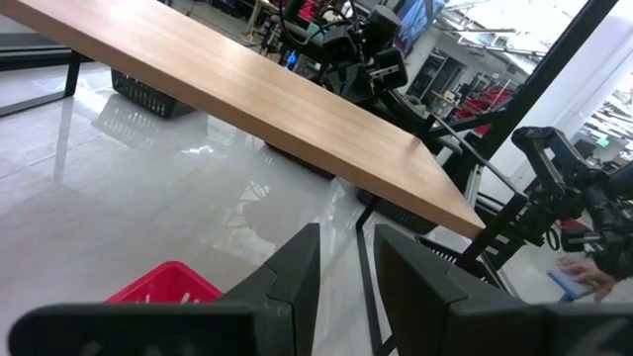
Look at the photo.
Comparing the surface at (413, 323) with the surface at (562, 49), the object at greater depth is the surface at (562, 49).
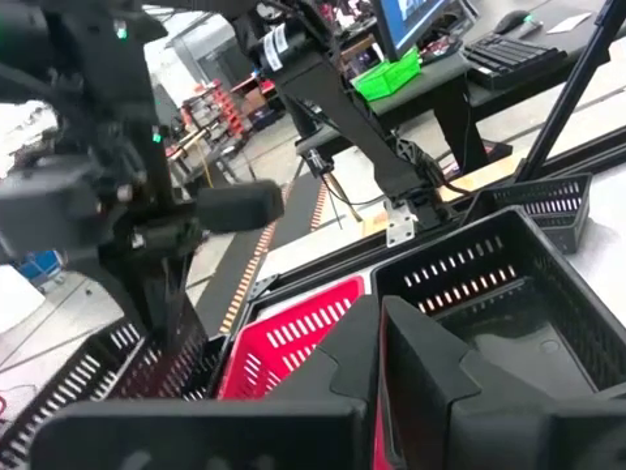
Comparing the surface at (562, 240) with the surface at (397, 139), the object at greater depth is the surface at (397, 139).
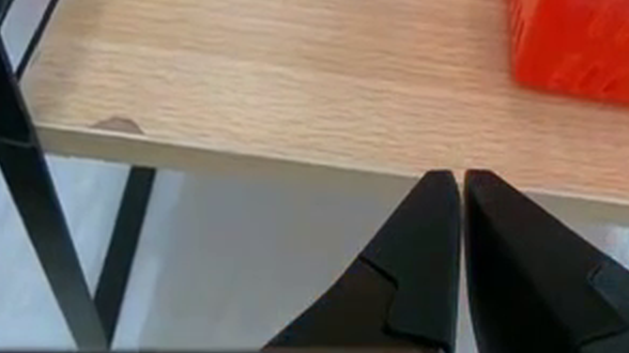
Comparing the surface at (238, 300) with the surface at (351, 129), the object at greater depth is the surface at (238, 300).
